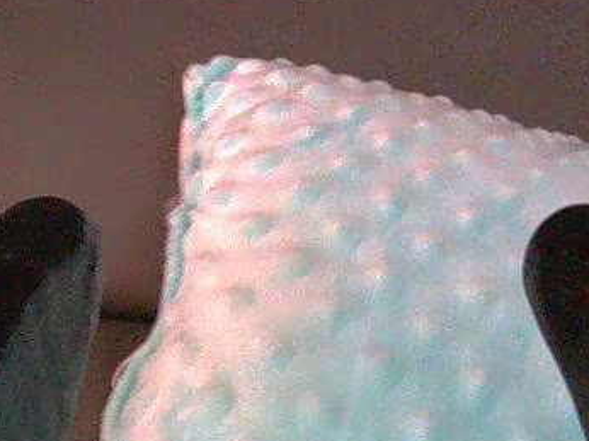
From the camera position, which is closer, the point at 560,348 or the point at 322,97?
the point at 560,348

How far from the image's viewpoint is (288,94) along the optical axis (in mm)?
254

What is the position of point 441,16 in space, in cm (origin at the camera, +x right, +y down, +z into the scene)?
(8.3, -11.4, 38.4)

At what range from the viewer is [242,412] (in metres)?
0.171

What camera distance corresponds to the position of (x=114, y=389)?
8.43 inches

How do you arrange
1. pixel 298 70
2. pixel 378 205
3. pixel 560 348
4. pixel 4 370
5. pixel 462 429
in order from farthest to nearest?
1. pixel 298 70
2. pixel 378 205
3. pixel 462 429
4. pixel 560 348
5. pixel 4 370

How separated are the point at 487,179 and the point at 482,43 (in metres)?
0.183

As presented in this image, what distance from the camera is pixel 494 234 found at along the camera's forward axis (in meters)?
0.211

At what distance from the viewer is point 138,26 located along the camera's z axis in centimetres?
31.1

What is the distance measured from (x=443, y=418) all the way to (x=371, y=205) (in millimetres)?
68

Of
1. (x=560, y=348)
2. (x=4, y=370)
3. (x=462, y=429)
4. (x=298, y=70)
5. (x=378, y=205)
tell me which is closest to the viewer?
(x=4, y=370)

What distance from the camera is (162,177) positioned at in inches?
10.85

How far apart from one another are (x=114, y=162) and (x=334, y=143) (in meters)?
0.095

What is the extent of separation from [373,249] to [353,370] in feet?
0.128

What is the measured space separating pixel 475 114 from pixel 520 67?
0.142m

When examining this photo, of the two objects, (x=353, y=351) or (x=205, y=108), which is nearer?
(x=353, y=351)

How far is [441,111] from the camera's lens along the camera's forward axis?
25.6 centimetres

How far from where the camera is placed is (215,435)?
17.1 cm

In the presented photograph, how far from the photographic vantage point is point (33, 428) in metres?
0.075

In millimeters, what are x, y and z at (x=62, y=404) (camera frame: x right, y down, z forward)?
(-29, 23, 85)

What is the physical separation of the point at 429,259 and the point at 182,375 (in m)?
0.076

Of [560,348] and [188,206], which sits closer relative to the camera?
[560,348]

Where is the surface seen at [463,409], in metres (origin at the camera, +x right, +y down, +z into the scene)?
(0.042, 0.046, 0.172)
